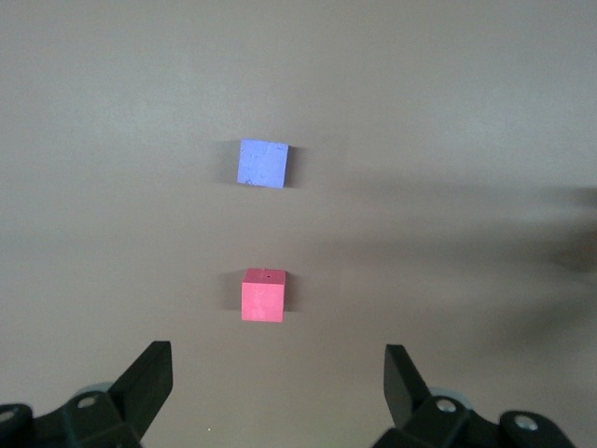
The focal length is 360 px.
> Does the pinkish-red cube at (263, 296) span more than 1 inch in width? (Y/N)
Y
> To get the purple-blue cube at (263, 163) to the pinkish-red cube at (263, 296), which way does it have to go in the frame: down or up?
Down
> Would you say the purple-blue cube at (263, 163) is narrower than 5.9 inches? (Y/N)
Y
